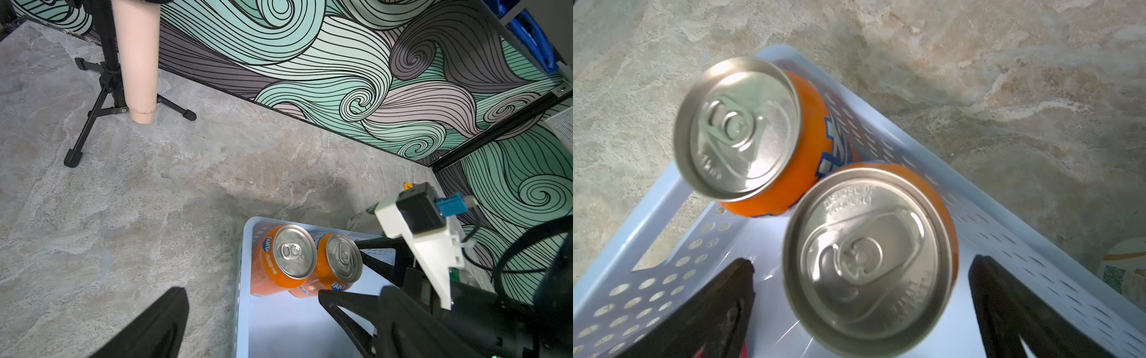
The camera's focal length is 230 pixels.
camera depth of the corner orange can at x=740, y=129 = 9.4 cm
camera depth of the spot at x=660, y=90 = 24.7 cm
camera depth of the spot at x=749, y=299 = 9.7 cm
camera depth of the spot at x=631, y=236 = 13.3 cm
